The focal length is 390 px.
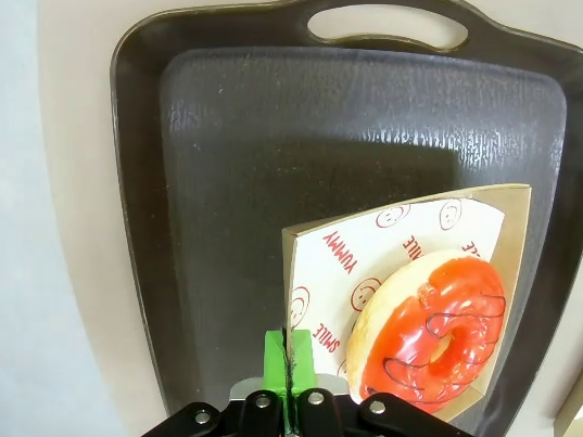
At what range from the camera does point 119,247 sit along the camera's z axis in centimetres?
24.5

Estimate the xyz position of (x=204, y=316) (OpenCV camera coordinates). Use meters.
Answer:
(-0.060, 0.067, 0.260)

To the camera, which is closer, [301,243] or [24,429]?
[301,243]

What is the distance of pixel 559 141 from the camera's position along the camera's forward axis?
209 mm

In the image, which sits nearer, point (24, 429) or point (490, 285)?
point (490, 285)

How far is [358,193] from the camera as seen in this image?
0.23 meters

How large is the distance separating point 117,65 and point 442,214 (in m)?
0.17

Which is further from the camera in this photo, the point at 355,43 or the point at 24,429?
the point at 24,429

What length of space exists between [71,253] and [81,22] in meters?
0.16

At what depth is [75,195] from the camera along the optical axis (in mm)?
234

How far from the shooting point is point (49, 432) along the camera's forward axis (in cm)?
166.6

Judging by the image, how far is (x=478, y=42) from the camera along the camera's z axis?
0.18m

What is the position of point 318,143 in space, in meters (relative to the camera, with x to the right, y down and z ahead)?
(0.015, -0.042, 0.217)

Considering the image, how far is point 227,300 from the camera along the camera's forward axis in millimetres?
255

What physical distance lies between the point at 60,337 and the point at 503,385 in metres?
1.63

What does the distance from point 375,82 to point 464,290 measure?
11.9cm

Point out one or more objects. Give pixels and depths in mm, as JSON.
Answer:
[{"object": "paper-lined cardboard box", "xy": [328, 254], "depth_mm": 147}, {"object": "glossy red donut", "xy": [431, 331], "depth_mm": 154}]

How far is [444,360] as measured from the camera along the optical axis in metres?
0.17
